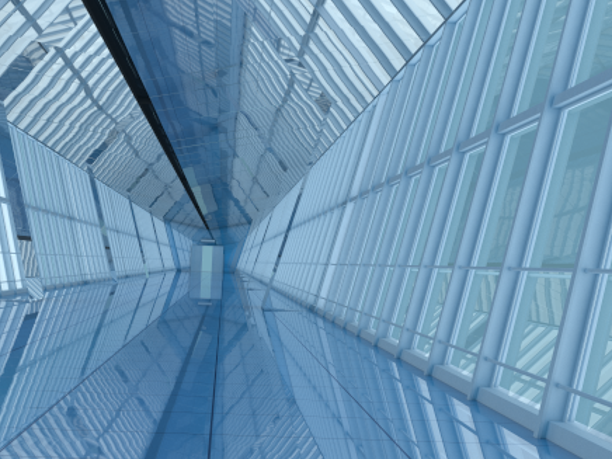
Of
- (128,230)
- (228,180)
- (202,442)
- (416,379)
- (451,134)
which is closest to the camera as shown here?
(202,442)

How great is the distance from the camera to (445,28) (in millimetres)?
17717

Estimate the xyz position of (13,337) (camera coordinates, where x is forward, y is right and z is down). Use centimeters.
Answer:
(1445, -336, 117)

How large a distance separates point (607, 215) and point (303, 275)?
729 inches

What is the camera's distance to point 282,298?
25993 mm

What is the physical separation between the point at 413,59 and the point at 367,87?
10.8ft

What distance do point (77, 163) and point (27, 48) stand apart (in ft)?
90.0

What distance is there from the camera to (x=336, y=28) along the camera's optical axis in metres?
16.9

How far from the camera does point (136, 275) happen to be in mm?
63752

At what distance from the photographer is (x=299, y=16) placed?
1545 cm

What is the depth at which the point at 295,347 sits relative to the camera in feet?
48.0

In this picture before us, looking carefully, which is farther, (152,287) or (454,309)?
(152,287)

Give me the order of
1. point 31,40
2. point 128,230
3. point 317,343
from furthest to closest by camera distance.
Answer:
point 128,230, point 31,40, point 317,343

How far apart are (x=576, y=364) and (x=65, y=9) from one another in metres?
8.01

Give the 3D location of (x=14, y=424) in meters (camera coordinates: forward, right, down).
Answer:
(7.22, -1.64, 1.04)

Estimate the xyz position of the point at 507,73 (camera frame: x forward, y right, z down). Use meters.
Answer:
(11.66, 1.96, -1.48)

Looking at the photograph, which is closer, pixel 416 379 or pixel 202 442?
pixel 202 442

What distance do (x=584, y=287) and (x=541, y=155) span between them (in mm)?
2235

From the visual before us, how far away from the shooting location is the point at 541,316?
22.0 meters

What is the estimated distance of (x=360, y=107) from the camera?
85.9 ft

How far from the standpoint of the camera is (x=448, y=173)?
1361cm

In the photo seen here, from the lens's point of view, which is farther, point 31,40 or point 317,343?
point 31,40

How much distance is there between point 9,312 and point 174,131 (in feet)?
23.6
